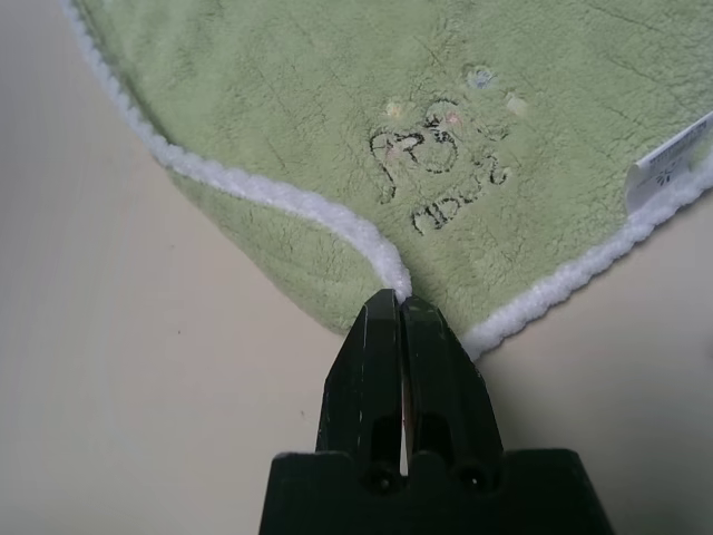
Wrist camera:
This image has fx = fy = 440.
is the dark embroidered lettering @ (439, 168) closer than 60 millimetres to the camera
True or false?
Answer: false
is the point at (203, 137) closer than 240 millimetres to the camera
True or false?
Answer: true
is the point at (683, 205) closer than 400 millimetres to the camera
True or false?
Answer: true
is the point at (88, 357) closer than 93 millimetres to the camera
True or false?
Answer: false
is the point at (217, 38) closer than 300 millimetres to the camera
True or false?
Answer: true
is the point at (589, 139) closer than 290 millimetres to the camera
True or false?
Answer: true
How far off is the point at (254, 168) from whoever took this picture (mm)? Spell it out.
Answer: one hundred fifty-eight millimetres
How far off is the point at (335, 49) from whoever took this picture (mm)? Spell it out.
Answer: one hundred sixty-seven millimetres
